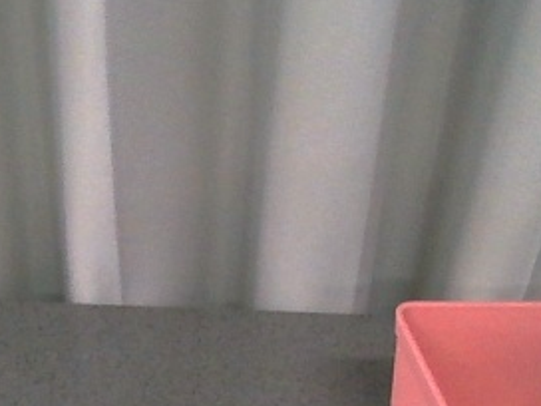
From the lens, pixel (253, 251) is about 680 millimetres away.
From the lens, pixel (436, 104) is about 640 millimetres away.
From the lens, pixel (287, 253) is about 664 millimetres away.
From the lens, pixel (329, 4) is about 573 millimetres away.
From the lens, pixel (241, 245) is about 685 millimetres away.
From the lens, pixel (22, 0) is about 589 millimetres away.
